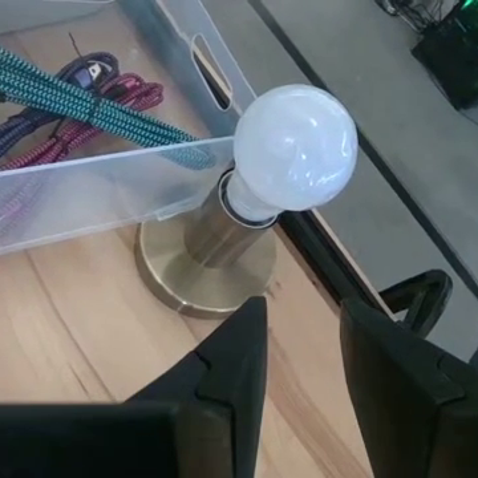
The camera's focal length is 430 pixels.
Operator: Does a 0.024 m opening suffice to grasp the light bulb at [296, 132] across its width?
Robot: No.
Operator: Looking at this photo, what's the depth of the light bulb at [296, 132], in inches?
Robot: 7.4 in.
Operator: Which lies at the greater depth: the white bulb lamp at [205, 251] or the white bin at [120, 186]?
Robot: The white bulb lamp.
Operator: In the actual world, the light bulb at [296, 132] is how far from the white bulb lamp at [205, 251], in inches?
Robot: 4.4 in.
